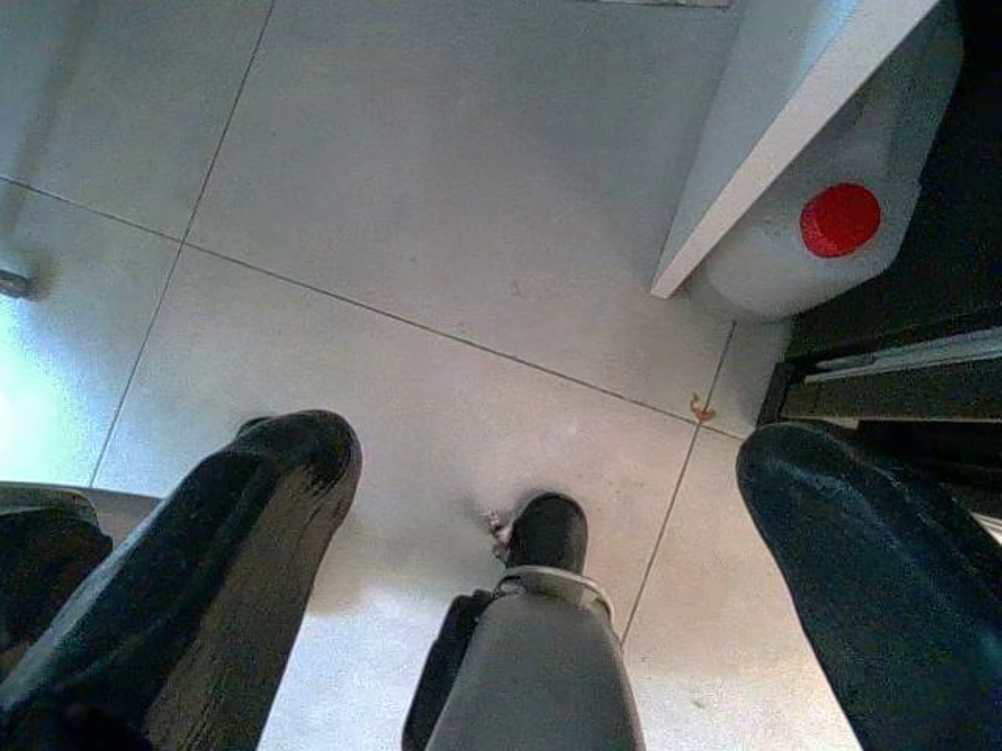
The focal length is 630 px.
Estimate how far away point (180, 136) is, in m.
0.69
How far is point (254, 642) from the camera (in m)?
0.07
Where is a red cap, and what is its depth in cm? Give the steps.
Pixel: (830, 226)
Endpoints: (829, 186), (851, 253)
Size in pixels = √((851 - 829)² + (253 - 186)²) = 71 px
Real size ≈ 4.6 cm
Distance from the camera = focal length × real size / size in pixels = 630 × 4.6 / 71 = 40.8 cm
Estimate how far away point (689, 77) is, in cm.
62.2
